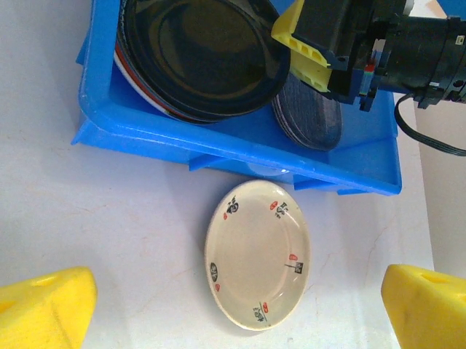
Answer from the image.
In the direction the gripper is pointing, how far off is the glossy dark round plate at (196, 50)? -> 19.1cm.
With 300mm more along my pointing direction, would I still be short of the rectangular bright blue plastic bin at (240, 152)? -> Nope.
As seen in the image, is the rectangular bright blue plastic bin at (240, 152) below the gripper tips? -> Nope.
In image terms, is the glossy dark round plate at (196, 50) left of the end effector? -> Yep.
